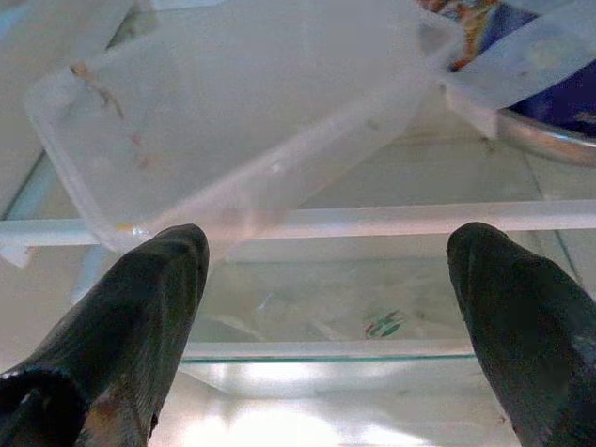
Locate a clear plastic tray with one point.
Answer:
[241, 110]

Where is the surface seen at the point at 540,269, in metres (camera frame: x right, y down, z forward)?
(0.045, 0.009, 0.071)

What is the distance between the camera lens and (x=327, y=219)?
0.184 meters

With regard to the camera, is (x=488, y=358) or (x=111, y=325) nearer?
(x=111, y=325)

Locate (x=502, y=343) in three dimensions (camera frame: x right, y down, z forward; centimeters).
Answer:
(4.1, 2.4, 7.6)

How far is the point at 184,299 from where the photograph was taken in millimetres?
84

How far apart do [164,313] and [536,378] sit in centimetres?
6.7

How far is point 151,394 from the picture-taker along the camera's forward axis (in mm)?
69

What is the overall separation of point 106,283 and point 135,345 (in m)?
0.014

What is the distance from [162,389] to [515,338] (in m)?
0.068

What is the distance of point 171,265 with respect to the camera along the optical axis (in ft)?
0.245

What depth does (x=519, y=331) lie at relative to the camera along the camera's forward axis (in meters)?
0.071

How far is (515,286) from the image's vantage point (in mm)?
71

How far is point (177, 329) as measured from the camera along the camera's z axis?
8.0 cm

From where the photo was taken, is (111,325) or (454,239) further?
(454,239)

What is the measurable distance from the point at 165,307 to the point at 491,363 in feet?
0.222

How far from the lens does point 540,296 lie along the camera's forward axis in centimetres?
6.5
